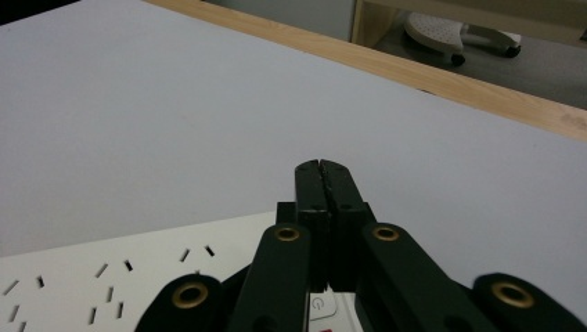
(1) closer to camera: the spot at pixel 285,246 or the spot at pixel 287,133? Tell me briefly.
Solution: Should be the spot at pixel 285,246.
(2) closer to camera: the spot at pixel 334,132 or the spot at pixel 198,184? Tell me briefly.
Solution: Should be the spot at pixel 198,184.
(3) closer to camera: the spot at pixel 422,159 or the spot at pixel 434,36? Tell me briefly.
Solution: Should be the spot at pixel 422,159.
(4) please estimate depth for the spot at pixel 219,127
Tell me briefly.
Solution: It's 27.4 cm away.
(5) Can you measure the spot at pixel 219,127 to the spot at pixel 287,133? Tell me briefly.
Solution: 6.2 cm
